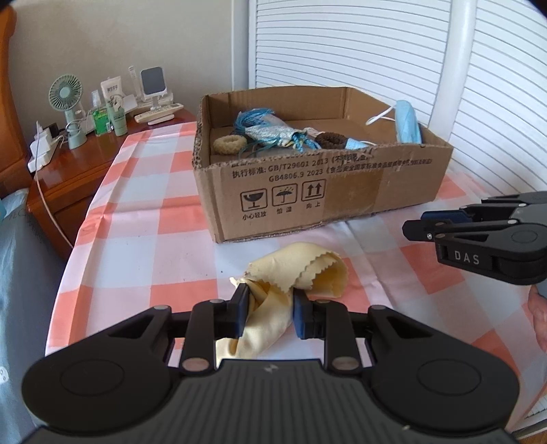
What's the depth of the spot at x=258, y=23 in this frame?
A: 38 centimeters
B: 11 centimeters
C: 71 centimeters
D: 20 centimeters
Answer: C
Need the farther of the spot at x=316, y=173 and the spot at x=252, y=325 from the camera.
A: the spot at x=316, y=173
B: the spot at x=252, y=325
Answer: A
How far off is the spot at x=334, y=196 from whoever took this picture?
A: 40 centimeters
B: 21 centimeters
Answer: B
How far does the camera sit from the spot at x=198, y=60?
A: 42 centimeters
B: 77 centimeters
Answer: B
what is distance of the spot at x=333, y=15 to the camera
A: 48 centimeters
B: 10 centimeters
C: 17 centimeters
D: 29 centimeters
Answer: A
Tell me the distance between the camera and the spot at x=92, y=233.
A: 48 centimeters
B: 22 centimeters
Answer: B
